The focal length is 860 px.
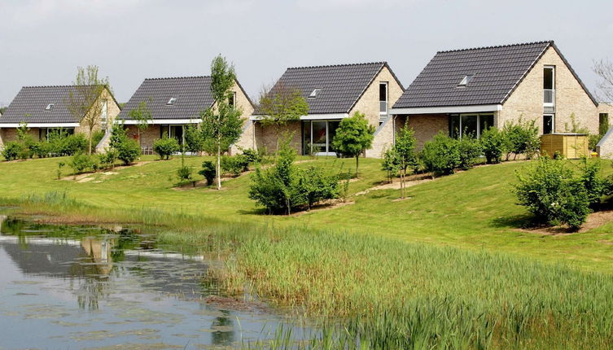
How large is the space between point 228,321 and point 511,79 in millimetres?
34102

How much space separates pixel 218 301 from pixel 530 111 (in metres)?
33.5

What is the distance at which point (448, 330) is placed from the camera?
33.9 feet

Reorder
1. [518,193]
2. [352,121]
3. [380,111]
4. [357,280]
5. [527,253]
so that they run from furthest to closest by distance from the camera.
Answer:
[380,111], [352,121], [518,193], [527,253], [357,280]

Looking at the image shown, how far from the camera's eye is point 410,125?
48.7 m

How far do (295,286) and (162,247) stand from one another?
26.7ft

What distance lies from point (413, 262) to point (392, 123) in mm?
33325

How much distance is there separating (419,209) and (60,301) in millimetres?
16442

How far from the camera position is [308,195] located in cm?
3169

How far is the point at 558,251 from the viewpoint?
20812 millimetres

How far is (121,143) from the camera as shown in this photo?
49500mm

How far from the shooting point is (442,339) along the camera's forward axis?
1006 centimetres

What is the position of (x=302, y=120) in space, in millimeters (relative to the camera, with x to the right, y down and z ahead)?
(-260, -3452, 55000)

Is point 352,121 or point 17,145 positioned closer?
point 352,121

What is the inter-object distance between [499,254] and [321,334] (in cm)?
800

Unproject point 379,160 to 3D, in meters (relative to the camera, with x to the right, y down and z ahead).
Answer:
(3.69, -0.72, 43.47)

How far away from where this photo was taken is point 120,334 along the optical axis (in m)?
12.5

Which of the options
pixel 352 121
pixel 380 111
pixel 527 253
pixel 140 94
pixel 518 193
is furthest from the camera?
pixel 140 94

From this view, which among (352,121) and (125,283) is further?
(352,121)

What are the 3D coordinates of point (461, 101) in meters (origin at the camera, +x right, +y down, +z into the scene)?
(8.18, -3.90, 45.62)

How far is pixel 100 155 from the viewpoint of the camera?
49125mm

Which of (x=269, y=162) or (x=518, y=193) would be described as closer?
(x=518, y=193)

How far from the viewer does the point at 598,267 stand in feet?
58.3
